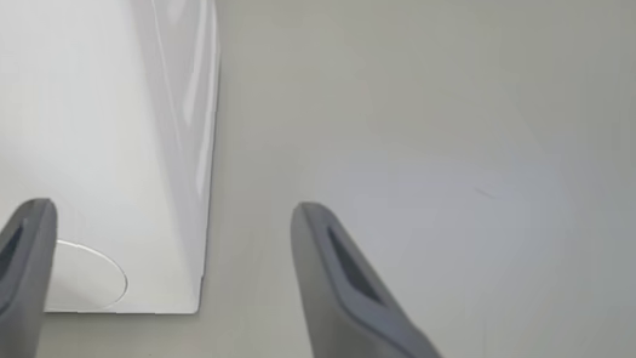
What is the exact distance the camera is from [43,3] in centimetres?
27.8

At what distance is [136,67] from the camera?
0.32 metres

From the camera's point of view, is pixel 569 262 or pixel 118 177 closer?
pixel 118 177

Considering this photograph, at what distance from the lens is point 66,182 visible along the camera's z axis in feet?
1.25

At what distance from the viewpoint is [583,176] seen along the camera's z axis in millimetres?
654

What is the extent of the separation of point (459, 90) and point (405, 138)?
10.5 centimetres

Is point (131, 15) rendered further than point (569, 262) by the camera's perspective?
No

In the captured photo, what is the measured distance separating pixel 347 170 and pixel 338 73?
160mm

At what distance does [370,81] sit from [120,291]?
40.8 cm

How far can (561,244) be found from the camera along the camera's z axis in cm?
60.0

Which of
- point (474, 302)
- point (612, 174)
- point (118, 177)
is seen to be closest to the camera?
point (118, 177)

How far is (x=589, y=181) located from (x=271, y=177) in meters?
0.30

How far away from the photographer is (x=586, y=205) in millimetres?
629

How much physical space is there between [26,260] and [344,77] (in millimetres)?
701

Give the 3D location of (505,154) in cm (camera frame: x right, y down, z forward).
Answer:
(18.4, -2.7, 67.3)

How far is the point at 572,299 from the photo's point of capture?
564 mm

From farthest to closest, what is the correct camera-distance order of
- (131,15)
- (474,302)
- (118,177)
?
(474,302)
(118,177)
(131,15)

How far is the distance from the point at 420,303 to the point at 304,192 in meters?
0.15

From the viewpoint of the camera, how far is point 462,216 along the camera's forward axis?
2.025ft

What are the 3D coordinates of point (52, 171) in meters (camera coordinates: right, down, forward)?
(-0.174, -0.003, 0.371)

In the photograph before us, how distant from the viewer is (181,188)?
423 mm

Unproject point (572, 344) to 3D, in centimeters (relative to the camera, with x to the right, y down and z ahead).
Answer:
(18.9, 12.5, 53.6)

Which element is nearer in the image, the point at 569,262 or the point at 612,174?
the point at 569,262
